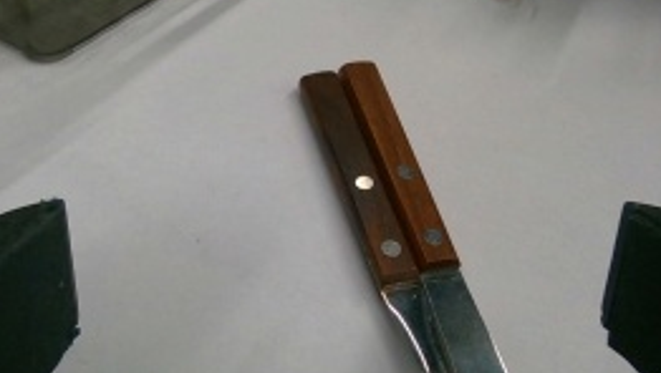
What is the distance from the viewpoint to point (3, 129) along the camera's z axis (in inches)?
7.20

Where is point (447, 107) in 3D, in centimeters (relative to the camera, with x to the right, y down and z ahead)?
(5.0, -3.4, 23.8)

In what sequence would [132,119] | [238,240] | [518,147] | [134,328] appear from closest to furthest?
[134,328] < [238,240] < [132,119] < [518,147]

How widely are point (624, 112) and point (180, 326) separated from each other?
220mm

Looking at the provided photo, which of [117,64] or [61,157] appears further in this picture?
[117,64]

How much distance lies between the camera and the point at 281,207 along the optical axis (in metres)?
0.183

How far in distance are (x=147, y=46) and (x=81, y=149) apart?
0.215ft

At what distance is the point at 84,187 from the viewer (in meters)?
0.173

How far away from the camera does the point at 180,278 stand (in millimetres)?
159

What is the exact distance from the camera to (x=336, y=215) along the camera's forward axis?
0.186 m

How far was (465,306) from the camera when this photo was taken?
0.162 metres

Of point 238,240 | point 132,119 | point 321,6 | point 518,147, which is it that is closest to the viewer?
point 238,240

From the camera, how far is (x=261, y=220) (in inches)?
7.03

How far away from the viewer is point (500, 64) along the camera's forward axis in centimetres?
26.8

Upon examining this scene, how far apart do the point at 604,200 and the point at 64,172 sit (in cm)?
19.7

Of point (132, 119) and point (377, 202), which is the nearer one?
point (377, 202)

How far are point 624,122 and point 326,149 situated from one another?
0.143m

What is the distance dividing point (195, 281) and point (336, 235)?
0.048 meters

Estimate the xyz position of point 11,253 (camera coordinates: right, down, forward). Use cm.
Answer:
(-4.0, 0.8, 6.5)

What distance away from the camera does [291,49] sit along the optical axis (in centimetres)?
24.6

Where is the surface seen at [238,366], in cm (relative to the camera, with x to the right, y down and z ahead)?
(-2.5, 4.8, 14.4)

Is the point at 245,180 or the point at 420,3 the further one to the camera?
the point at 420,3
